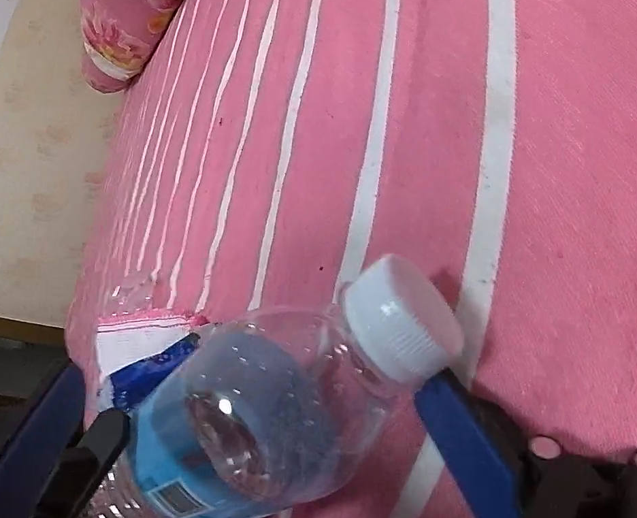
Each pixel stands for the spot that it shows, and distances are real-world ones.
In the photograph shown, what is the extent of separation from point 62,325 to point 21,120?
0.842 metres

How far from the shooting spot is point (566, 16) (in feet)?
0.294

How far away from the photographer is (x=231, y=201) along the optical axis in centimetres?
26.2

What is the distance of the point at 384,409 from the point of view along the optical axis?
108mm

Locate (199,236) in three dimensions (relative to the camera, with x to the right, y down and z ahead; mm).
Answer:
(-87, -17, 300)

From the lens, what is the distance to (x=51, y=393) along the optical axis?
81 millimetres

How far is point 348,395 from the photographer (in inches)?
4.07

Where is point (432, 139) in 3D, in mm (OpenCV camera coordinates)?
(39, -39, 133)

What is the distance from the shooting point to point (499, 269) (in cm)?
10.5

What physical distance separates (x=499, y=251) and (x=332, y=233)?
79mm

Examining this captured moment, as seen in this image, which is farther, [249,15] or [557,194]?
[249,15]

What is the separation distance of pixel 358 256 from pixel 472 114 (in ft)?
0.217

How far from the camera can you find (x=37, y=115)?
1.283m

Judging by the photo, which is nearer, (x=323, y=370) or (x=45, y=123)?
(x=323, y=370)

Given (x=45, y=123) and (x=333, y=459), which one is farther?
(x=45, y=123)

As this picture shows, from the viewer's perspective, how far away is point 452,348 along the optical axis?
9.7 centimetres

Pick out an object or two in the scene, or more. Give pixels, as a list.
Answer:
- clear plastic bottle (249, 445)

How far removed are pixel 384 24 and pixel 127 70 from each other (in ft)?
2.816
